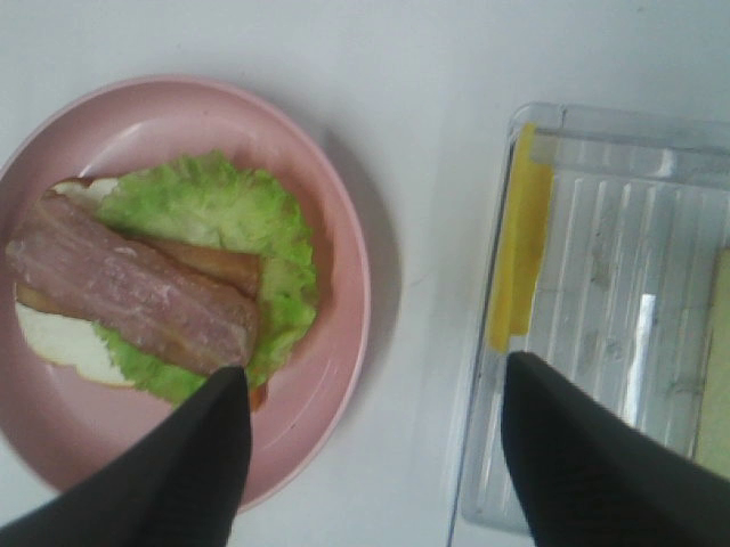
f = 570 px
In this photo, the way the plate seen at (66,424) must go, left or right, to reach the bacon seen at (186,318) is right.
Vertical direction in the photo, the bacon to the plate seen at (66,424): down.
